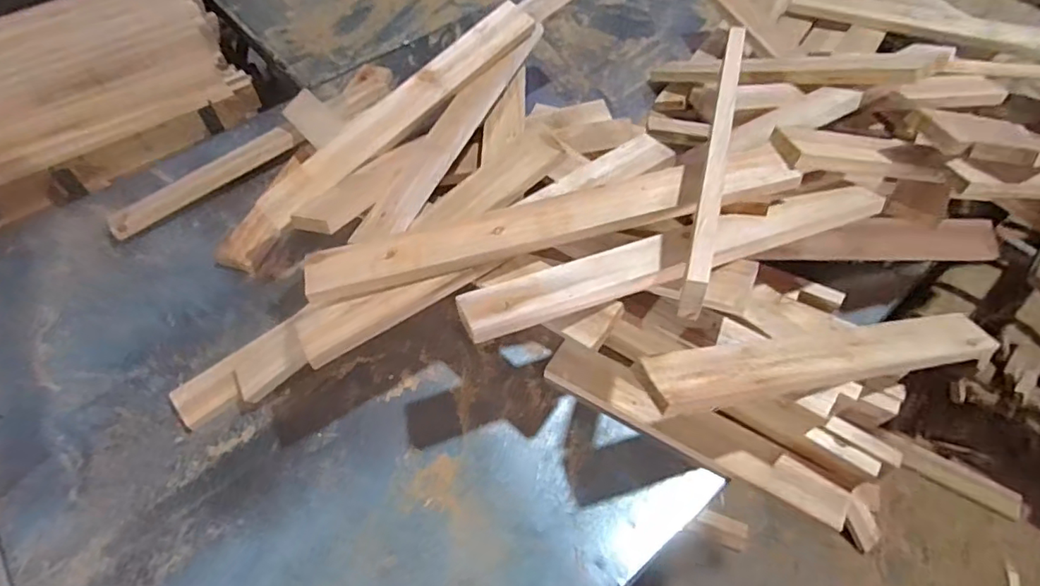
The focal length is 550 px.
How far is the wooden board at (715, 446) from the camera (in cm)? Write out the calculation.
Edge pixels: (552, 358), (848, 512)
Actual size: about 41.6 cm
Size in the image = sqrt((848 - 552)^2 + (512 - 358)^2) = 334 px
Distance = focal length * actual size / size in the image = 550 * 41.6 / 334 = 68.5 cm
